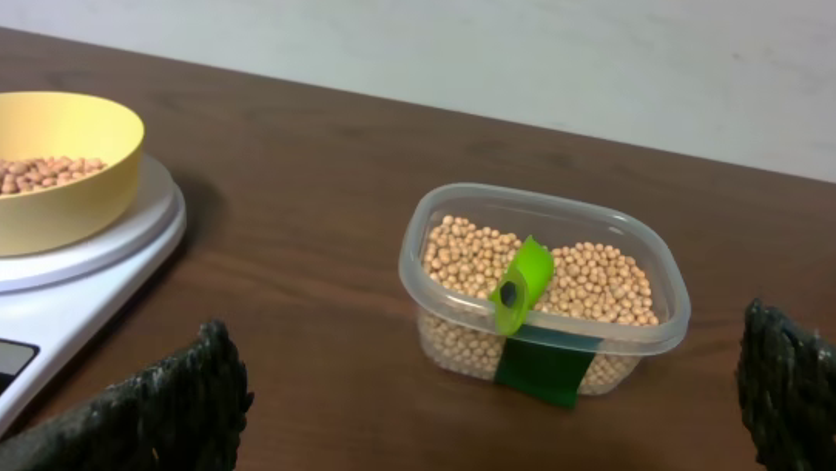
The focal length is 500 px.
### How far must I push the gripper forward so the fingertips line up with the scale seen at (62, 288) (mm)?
144 millimeters

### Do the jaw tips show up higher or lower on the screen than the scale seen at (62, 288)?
lower

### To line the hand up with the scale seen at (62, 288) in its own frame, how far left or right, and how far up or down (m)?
left by 0.221 meters, down by 0.085 meters

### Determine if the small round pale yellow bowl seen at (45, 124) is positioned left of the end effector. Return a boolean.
true

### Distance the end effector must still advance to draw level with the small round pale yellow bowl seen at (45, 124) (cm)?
22.3 centimeters

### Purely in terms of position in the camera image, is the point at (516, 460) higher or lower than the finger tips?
lower

